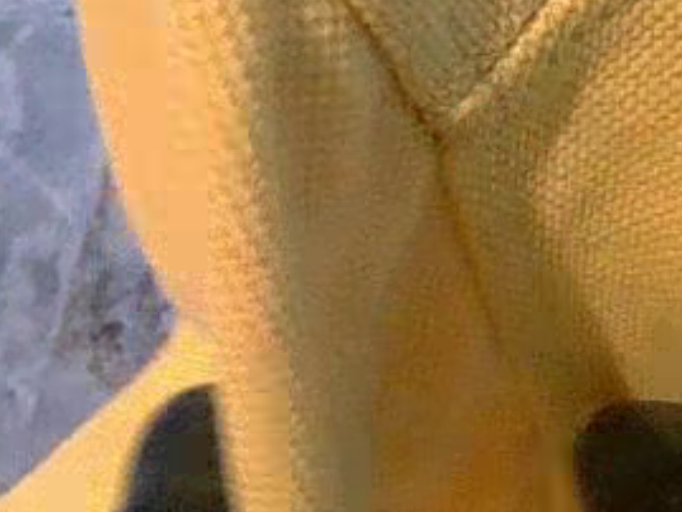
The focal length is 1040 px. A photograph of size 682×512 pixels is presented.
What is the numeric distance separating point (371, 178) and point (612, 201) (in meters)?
0.024

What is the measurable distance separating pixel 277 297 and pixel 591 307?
35 millimetres

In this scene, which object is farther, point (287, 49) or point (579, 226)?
point (579, 226)

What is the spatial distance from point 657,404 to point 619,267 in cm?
1.4

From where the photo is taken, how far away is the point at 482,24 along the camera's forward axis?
0.071 meters

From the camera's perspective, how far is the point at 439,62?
0.228 feet

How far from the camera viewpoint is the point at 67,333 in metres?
1.128

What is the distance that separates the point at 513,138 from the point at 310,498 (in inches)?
1.21

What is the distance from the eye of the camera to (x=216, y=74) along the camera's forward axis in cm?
6.0

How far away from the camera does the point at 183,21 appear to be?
5.9 cm

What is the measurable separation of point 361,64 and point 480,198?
0.060 ft

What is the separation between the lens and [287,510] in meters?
0.065

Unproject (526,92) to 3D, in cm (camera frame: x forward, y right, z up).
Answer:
(7.5, 1.3, 1.2)

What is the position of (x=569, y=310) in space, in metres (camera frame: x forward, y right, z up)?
(0.088, 0.020, -0.005)

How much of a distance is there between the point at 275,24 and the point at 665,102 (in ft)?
0.115

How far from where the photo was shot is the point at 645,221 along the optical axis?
3.33 inches

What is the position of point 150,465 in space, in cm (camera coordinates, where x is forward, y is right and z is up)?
(7.1, -1.3, -1.5)

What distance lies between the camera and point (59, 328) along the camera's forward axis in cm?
113.4

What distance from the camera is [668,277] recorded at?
8.7cm
